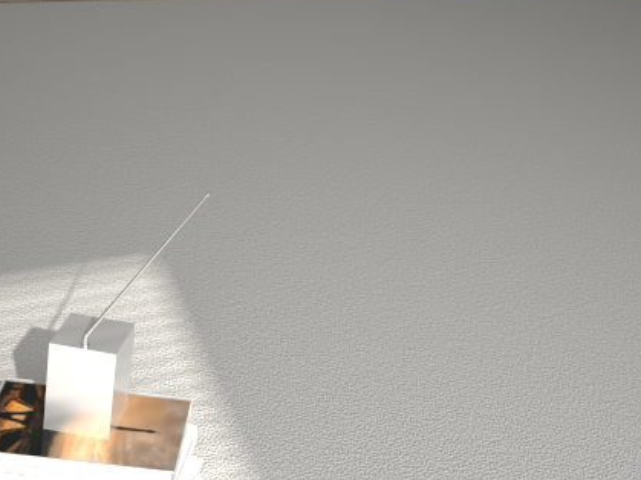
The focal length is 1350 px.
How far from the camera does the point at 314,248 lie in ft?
8.93

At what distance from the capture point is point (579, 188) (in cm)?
322

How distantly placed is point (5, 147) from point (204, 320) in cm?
86

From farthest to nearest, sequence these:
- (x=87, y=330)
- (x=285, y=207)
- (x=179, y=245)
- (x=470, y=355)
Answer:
(x=285, y=207)
(x=179, y=245)
(x=470, y=355)
(x=87, y=330)

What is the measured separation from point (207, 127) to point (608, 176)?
0.99m

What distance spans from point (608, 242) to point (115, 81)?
4.47ft

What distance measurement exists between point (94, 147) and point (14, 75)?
51 centimetres

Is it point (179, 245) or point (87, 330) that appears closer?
point (87, 330)

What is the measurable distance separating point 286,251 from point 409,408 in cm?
59

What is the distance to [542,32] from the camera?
457cm

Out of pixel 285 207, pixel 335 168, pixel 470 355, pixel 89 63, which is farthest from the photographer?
pixel 89 63

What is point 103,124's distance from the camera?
10.6 feet

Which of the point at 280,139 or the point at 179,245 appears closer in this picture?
the point at 179,245

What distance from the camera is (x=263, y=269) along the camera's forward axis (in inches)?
103

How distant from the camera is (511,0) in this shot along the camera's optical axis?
4953 millimetres

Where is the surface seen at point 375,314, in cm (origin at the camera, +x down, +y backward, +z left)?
(13, -249, -10)

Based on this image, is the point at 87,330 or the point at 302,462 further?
the point at 302,462

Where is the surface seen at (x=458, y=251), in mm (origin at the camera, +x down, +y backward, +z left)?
(23, -2794, -285)

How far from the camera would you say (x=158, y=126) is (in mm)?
3257

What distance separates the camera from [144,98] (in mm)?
3428

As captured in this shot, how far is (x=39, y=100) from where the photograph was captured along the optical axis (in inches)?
131

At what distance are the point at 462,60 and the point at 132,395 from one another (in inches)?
94.5

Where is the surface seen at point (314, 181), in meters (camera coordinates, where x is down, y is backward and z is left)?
(-0.13, -3.05, 0.01)
